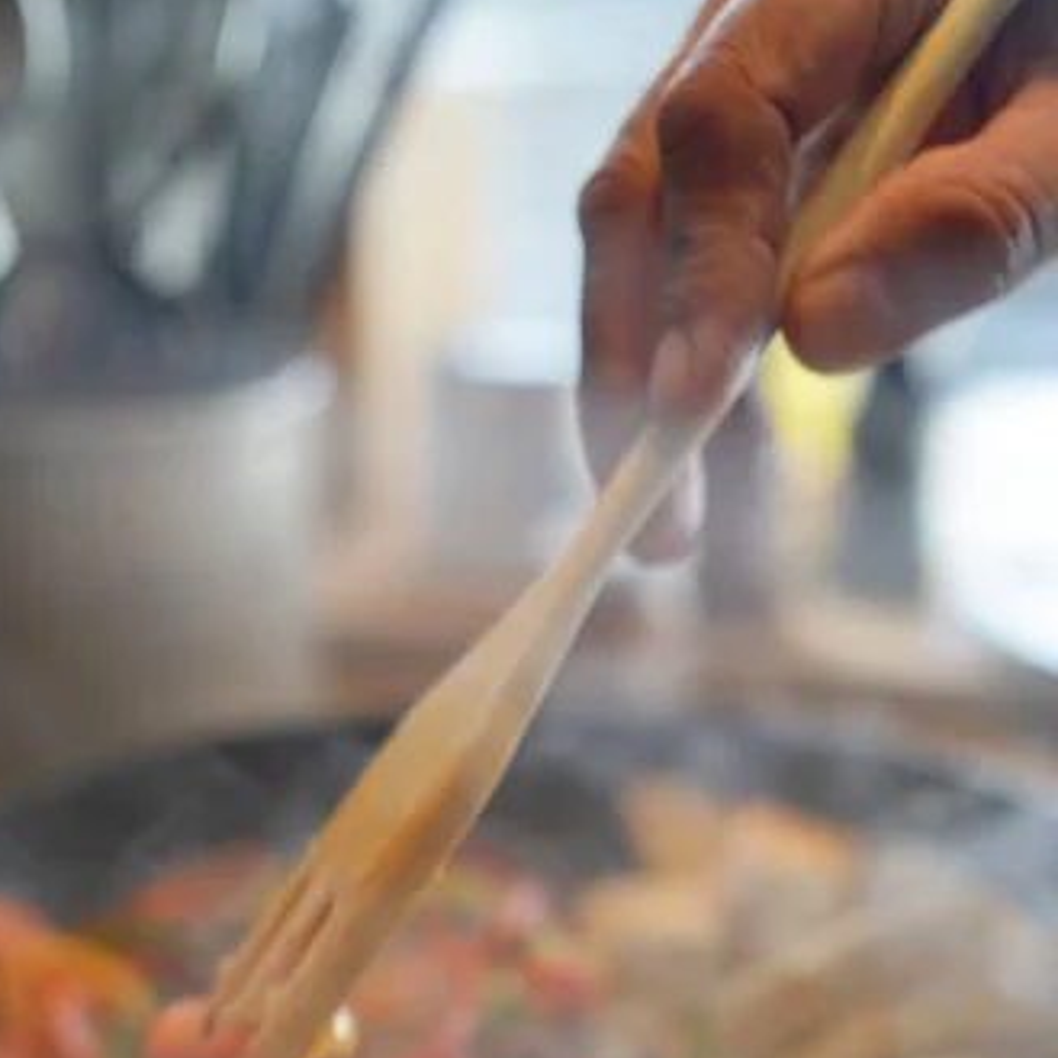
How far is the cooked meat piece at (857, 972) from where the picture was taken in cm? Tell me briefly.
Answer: About 68.8 cm.
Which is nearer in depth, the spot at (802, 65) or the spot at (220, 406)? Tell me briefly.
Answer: The spot at (802, 65) is nearer.
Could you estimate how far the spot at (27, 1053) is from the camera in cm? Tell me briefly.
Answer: Roughly 68.4 cm from the viewpoint.
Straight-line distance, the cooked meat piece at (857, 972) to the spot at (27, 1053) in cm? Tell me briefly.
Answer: Best guess: 19.5 cm.
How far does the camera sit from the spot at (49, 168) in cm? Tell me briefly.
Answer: I'd estimate 91.6 cm.
